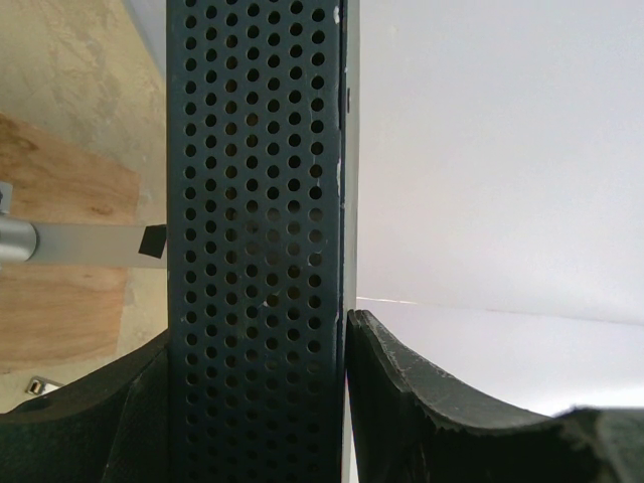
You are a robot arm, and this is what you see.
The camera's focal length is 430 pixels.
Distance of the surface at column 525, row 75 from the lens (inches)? 21.2 inches
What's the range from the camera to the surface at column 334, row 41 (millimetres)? 92 millimetres
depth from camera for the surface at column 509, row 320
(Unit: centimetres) 106.4 centimetres
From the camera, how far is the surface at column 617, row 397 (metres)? 0.964 metres
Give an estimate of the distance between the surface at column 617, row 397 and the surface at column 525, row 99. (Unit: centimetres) 76.3 centimetres
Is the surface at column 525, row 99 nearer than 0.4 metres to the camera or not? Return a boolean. false
